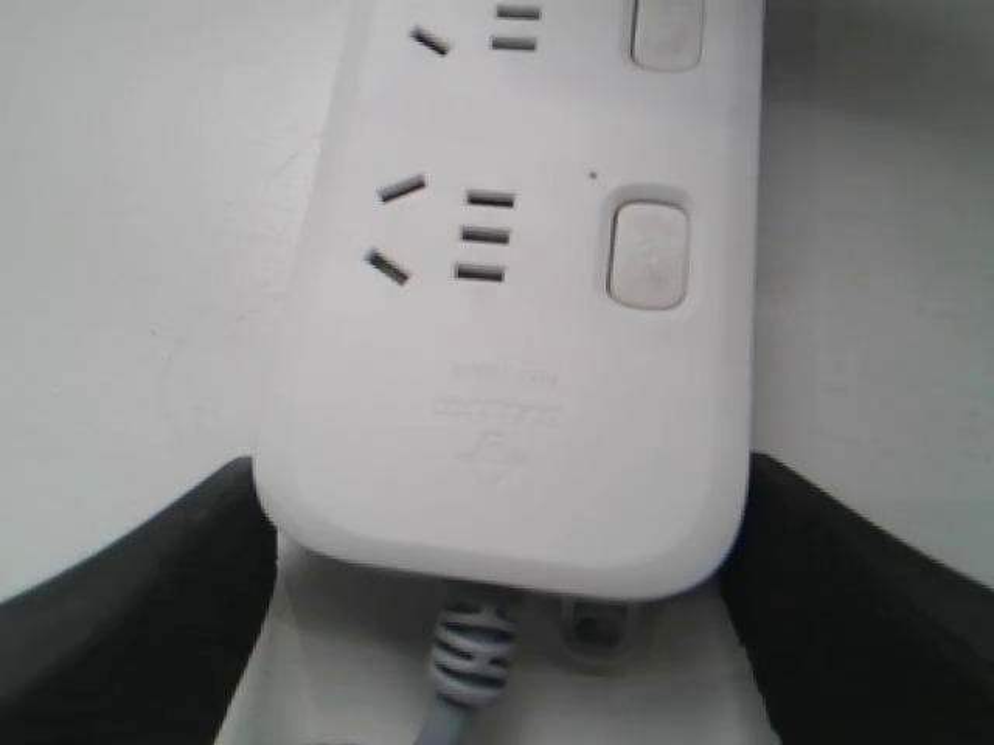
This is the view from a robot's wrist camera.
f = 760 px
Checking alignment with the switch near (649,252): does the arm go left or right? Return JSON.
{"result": "right"}
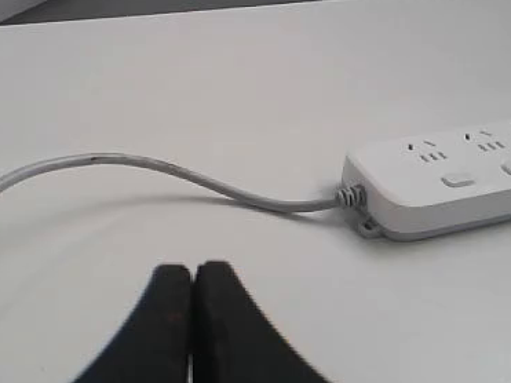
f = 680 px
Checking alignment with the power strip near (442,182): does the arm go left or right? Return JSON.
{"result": "right"}
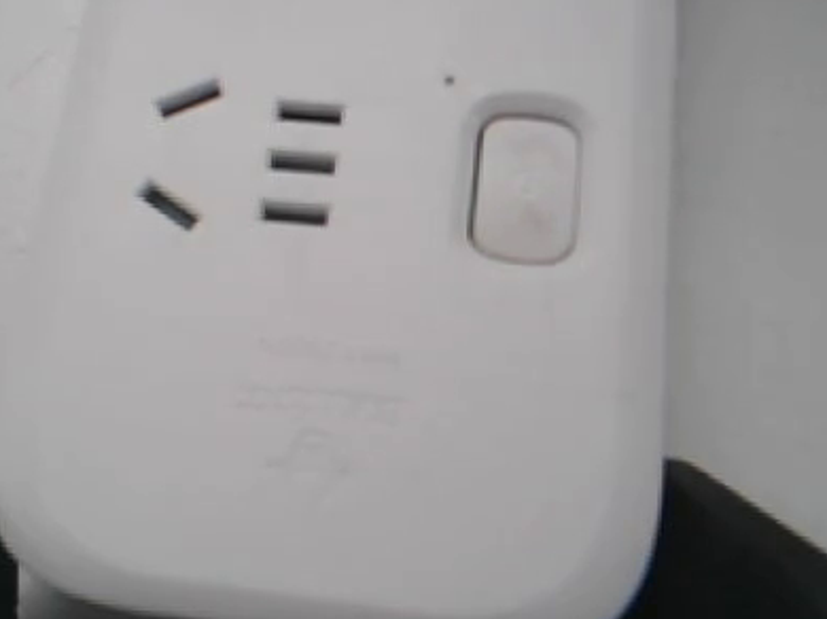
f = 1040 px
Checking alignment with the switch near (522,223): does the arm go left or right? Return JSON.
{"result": "right"}
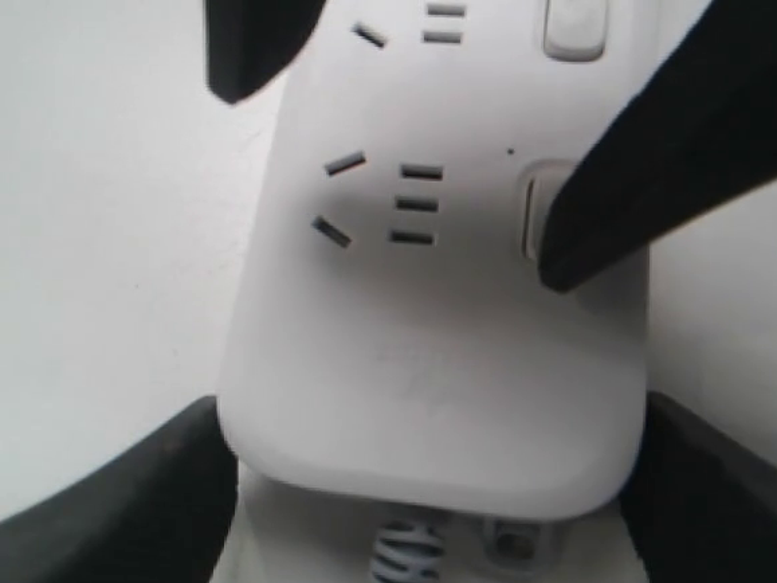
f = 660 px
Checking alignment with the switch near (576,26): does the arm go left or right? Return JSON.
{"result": "right"}
